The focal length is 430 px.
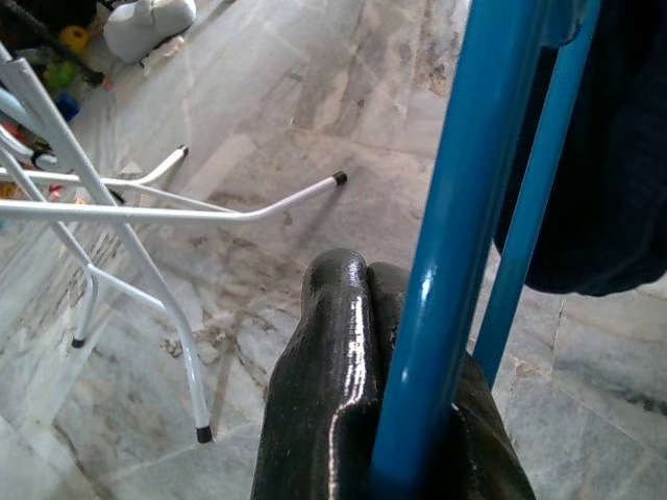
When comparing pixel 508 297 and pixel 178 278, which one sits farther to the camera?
pixel 178 278

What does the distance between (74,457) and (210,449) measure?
14.42 inches

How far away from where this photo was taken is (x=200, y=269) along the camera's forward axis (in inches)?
39.22

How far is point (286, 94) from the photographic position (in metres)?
1.131

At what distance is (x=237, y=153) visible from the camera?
111.2cm

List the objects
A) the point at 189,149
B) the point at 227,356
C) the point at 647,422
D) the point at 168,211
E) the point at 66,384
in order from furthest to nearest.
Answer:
the point at 189,149 > the point at 66,384 > the point at 227,356 > the point at 168,211 > the point at 647,422

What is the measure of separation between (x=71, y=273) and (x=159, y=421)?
59.1cm

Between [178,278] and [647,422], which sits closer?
[647,422]

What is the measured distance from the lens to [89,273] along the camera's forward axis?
3.117 feet

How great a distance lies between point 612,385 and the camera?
58.5 centimetres

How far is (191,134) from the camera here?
123.5 cm

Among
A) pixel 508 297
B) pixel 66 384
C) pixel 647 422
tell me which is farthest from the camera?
pixel 66 384

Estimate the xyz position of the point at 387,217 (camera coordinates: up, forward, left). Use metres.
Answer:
(0.064, 0.843, -0.099)

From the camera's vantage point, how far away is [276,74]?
3.884 ft

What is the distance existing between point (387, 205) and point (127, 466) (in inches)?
29.58

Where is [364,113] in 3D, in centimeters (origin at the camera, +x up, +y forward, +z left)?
(31.9, 98.4, -6.2)

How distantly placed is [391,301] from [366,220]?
0.793 metres

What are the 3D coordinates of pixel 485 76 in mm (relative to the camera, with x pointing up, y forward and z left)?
(22, 54, -19)

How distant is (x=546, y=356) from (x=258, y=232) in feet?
2.066

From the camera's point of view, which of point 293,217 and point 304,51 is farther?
point 304,51

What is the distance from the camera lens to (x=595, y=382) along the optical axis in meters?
0.593

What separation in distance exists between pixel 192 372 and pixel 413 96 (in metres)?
0.743

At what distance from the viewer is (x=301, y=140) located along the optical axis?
103.1 centimetres
